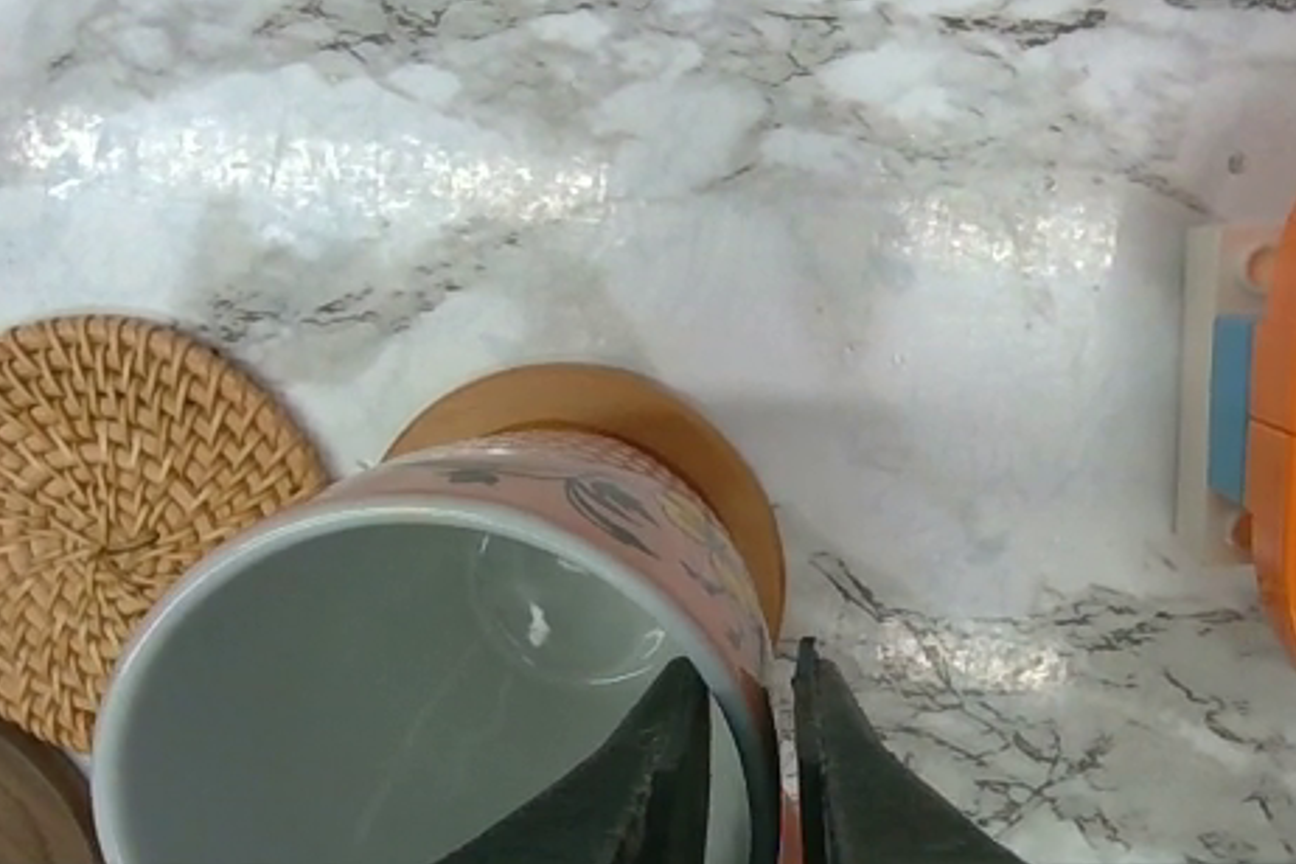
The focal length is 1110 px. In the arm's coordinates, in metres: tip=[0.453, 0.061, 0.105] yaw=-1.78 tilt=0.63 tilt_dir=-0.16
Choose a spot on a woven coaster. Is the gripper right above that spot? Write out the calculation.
Woven coaster: at (82, 455)
Going straight down, the gripper lands at: (753, 678)
Gap right in the image ≈ -0.145 m
Gap up in the image ≈ 0.018 m
Image right, in the arm's axes = (cos(yaw), sin(yaw)) = (cos(-1.78), sin(-1.78)) = (-0.208, -0.978)
Image up, in the arm's axes = (-sin(yaw), cos(yaw)) = (0.978, -0.208)
Move = gap right * image right + gap up * image up = -0.145 * (-0.208, -0.978) + 0.018 * (0.978, -0.208) = (0.048, 0.138) m
Target = tip + move = (0.453, 0.061) + (0.048, 0.138) = (0.501, 0.199) m
Distance to move = sqrt(0.048^2 + 0.138^2) = 0.146 m
Lined up (within 0.02 m)? 0.146 >= 0.02, so no
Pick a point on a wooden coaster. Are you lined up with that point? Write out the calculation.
Wooden coaster: at (587, 399)
Going straight down, the gripper lands at: (753, 678)
Gap right in the image ≈ -0.039 m
Gap up in the image ≈ 0.029 m
Image right, in the arm's axes = (cos(yaw), sin(yaw)) = (cos(-1.78), sin(-1.78)) = (-0.208, -0.978)
Image up, in the arm's axes = (-sin(yaw), cos(yaw)) = (0.978, -0.208)
Move = gap right * image right + gap up * image up = -0.039 * (-0.208, -0.978) + 0.029 * (0.978, -0.208) = (0.036, 0.032) m
Target = tip + move = (0.453, 0.061) + (0.036, 0.032) = (0.489, 0.093) m
Distance to move = sqrt(0.036^2 + 0.032^2) = 0.048 m
Lined up (within 0.02 m)? 0.048 >= 0.02, so no
